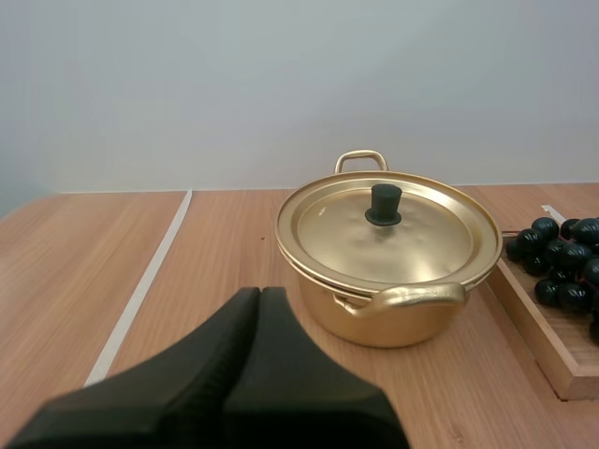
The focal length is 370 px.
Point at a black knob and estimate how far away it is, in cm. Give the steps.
Position in the image: (384, 203)
Edge pixels: (382, 226), (384, 184)
Size in the image = sqrt((384 - 382)^2 + (226 - 184)^2) = 42 px
Real size: about 3.2 cm
Distance = focal length * real size / size in the image = 370 * 3.2 / 42 = 28.2 cm
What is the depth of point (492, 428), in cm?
22.1
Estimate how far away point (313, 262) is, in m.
0.247
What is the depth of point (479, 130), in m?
0.459
